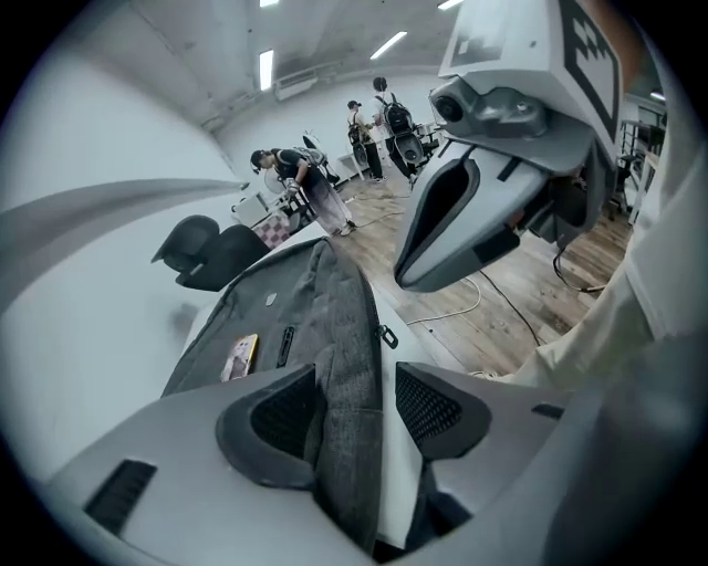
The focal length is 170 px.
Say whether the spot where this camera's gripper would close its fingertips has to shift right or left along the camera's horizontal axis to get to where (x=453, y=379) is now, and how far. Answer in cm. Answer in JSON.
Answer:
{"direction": "right", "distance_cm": 3.4}

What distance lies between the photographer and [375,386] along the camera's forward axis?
0.093 m

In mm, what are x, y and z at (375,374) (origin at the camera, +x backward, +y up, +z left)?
(-98, -58, -13)

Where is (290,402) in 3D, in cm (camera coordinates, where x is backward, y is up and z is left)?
(-6.3, -5.4, 2.9)

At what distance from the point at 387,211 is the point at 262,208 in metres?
1.508

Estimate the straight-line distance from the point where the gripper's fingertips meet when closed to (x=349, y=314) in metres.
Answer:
0.037

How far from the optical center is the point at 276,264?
0.288 meters

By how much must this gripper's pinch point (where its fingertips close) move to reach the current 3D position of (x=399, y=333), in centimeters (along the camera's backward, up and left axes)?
(-6.2, 0.0, -4.1)

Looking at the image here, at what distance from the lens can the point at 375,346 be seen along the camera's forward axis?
0.113 metres

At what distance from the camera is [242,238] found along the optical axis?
55.8 centimetres

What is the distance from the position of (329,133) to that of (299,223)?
4.158 m

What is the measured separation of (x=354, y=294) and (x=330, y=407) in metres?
0.088

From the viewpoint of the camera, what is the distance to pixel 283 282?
0.256 m

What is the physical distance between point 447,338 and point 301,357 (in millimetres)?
925

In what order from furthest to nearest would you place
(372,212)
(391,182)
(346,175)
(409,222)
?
(346,175) → (391,182) → (372,212) → (409,222)

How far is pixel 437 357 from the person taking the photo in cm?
79.5

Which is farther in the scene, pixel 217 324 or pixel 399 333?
pixel 217 324

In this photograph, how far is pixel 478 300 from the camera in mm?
883

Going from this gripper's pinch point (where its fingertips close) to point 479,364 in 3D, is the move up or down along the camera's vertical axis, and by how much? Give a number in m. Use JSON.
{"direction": "down", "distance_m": 0.352}

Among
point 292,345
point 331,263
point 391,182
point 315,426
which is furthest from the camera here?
point 391,182

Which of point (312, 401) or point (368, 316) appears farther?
point (368, 316)

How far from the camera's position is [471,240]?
0.069 m

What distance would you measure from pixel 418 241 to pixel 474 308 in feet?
3.340

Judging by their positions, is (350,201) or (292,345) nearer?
(292,345)

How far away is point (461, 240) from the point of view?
7.4cm

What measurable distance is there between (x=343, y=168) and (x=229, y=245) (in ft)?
14.806

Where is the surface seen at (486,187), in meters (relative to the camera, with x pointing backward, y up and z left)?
(-0.064, 0.048, -0.066)
